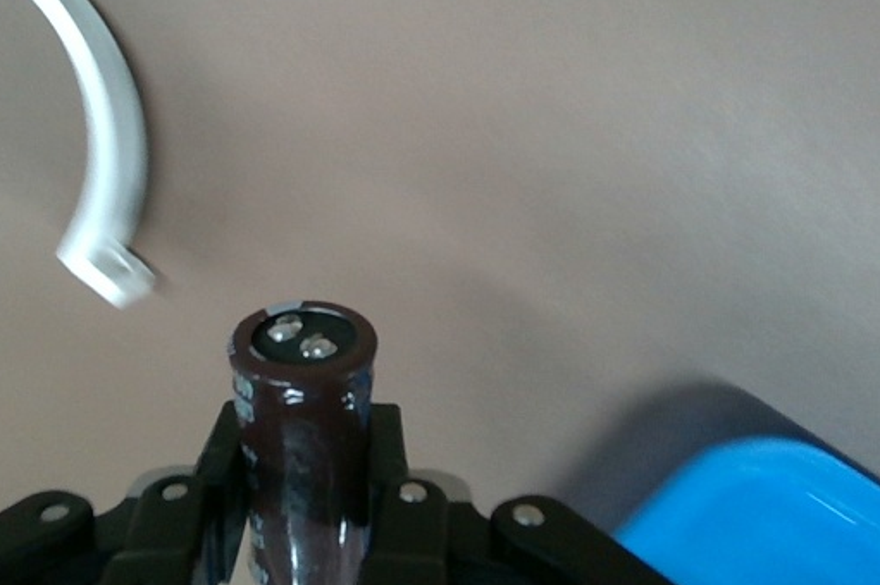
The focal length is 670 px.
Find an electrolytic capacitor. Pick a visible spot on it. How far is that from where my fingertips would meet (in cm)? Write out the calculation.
Where the fingertips would meet: pixel (309, 464), depth ≈ 16.4 cm
Electrolytic capacitor: pixel (300, 456), depth ≈ 13.1 cm
Ahead = object depth - fingertip depth = 13.1 - 16.4 = -3.3 cm
Right of the fingertips ≈ 0.0 cm
Down from the fingertips ≈ -1.4 cm
Straight-line distance = √(ahead² + right² + down²) = √((-3.3)² + 0.0² + (-1.4)²) = 3.6 cm
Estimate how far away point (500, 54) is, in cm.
23.7
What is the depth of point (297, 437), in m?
0.13
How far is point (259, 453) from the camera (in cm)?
13.4
